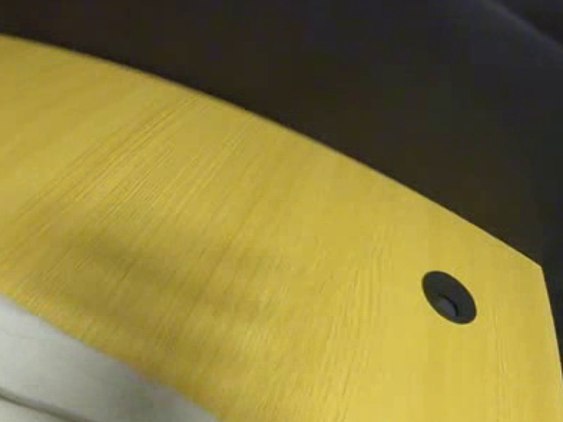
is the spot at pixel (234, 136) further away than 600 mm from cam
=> no
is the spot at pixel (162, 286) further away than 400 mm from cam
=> no
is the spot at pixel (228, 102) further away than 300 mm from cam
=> yes
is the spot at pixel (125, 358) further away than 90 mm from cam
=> yes
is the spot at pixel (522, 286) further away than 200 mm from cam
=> yes
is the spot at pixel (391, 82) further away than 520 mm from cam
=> no
